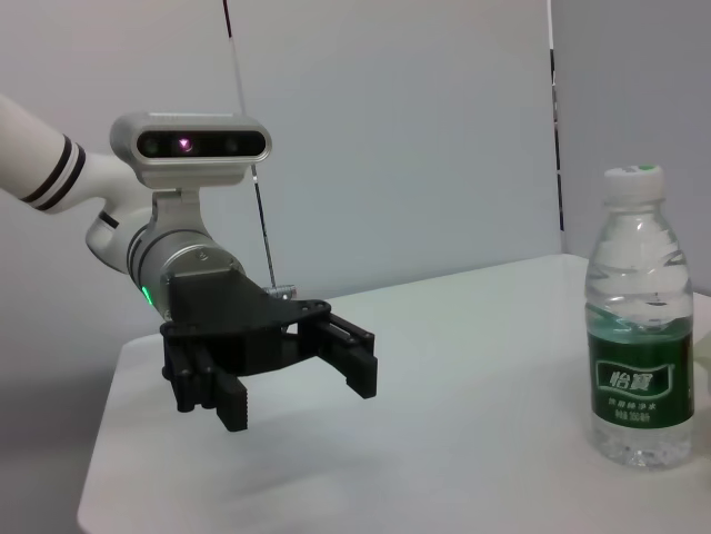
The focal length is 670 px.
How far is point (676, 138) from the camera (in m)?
0.705
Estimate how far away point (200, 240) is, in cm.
42.7
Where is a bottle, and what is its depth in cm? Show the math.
Pixel: (639, 346)
Endpoints: (636, 166), (642, 467)
Span in pixels = sqrt((642 - 636)**2 + (467 - 166)**2) = 301 px
Real span ~ 18.3 cm
Depth = focal length * real span / span in pixels = 670 * 18.3 / 301 = 40.7 cm
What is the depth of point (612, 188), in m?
0.385
